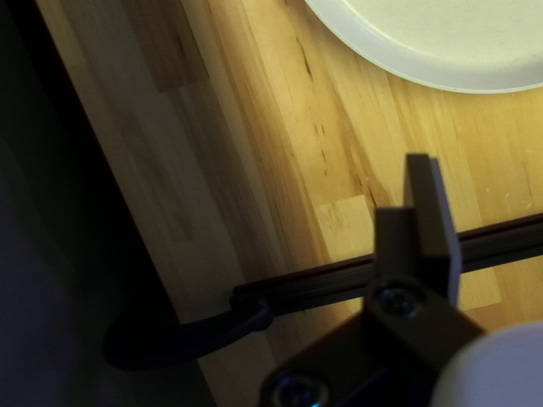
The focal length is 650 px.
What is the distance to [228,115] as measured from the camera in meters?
0.408

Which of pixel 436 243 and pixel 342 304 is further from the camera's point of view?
pixel 342 304

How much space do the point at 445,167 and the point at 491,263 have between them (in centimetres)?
7.4

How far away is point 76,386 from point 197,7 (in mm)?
286

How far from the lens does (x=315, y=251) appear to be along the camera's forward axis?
0.437 metres

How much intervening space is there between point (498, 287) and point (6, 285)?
1.098 ft

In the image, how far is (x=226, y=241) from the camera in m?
0.444

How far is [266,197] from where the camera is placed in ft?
1.400

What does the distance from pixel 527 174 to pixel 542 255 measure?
5.8 cm

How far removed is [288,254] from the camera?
441 mm

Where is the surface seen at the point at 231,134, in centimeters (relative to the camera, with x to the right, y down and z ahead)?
(-2.4, -4.4, 41.3)

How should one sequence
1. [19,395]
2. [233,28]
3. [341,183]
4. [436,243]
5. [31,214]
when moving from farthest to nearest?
[31,214] > [19,395] > [341,183] > [233,28] > [436,243]

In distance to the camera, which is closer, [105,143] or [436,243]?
[436,243]

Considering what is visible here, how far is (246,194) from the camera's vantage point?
42.8 cm

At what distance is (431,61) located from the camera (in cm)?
36.8

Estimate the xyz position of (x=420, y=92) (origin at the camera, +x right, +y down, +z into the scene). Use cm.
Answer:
(9.1, -6.8, 38.4)

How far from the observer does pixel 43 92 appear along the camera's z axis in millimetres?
524

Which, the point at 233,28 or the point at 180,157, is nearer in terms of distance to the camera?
the point at 233,28

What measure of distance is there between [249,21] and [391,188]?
0.447 ft

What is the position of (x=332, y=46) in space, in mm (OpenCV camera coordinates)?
(37, -94, 381)

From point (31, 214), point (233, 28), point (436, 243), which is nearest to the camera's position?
point (436, 243)

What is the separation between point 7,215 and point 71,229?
2.57 inches

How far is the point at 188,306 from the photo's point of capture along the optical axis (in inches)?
18.41
